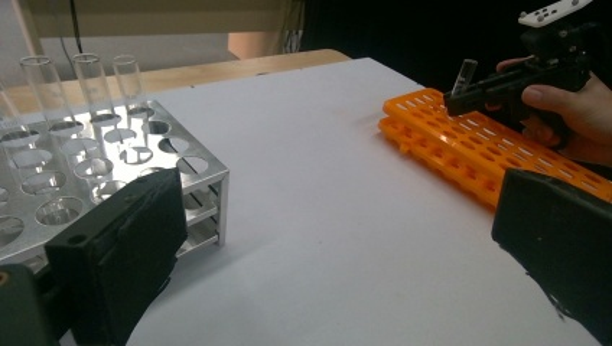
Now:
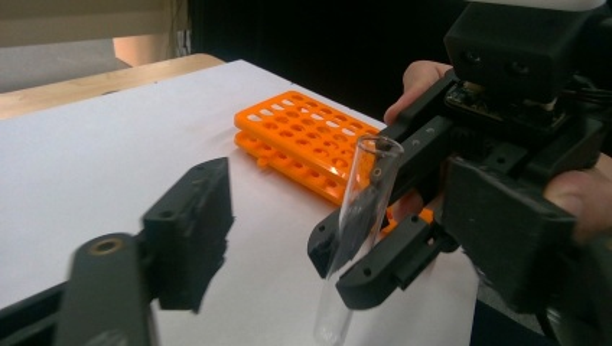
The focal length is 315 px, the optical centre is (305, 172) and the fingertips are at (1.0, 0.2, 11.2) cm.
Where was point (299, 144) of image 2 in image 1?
[445, 135]
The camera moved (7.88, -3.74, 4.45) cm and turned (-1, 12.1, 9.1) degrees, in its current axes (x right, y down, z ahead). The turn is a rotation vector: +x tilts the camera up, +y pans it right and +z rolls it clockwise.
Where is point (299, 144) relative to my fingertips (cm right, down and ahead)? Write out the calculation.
Same point in image 1: (445, 135)
Lens distortion: small
Corrected for the turn = (445, 135) rotated by (1, -12.1, -9.1) degrees = (364, 117)
Parallax in x = 364 − 299 = 65 px
Pixels from centre = 364 − 305 = 59 px
Depth = (focal length × move right − pixels from centre × move ahead) / parallax = (315 × 7.88 − 59 × 4.45) / 65 = (2482.2 − 262.55) / 65 = 2219.65 / 65 = 34.1 cm
Right of the camera = (x − centre x) × depth / focal length = (299 − 305) × 34.1 / 315 = -0.6 cm
Down from the camera = (y − centre y) × depth / focal length = (144 − 172) × 34.1 / 315 = -3.0 cm
Offset = (right, down, depth) − fingertips = (-0.6, -3.0, 34.1) − (1.0, 0.2, 11.2) = (-1.6, -3.2, 22.9) cm
Between the fingers? no
